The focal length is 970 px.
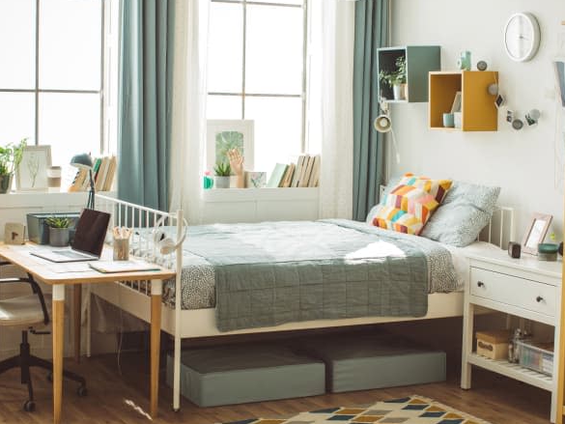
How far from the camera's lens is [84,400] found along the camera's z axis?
447 centimetres

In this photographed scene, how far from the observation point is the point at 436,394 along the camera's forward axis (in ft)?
15.2

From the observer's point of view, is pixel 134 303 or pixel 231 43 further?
pixel 231 43

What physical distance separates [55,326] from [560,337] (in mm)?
2055

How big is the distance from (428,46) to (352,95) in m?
0.61

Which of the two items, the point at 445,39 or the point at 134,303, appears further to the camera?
the point at 445,39

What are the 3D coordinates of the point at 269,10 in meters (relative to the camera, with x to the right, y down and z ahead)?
(-0.08, -1.23, 5.91)

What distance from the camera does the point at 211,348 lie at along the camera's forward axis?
494 cm

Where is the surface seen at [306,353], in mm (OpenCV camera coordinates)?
(122, 716, 4919)

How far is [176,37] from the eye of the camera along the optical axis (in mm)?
5403

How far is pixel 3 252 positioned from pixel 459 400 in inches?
88.9

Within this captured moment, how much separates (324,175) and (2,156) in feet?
6.11

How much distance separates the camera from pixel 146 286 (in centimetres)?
436

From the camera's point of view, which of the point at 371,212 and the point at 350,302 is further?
the point at 371,212

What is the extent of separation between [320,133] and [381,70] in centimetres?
53

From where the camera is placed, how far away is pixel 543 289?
4.18 m

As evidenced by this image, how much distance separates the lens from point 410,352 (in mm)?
4859

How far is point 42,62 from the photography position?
5380 mm

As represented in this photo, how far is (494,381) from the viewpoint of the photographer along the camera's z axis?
4900 mm

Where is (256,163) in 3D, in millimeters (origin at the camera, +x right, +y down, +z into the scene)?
(-161, -298, 6019)

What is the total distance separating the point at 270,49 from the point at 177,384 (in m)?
2.49
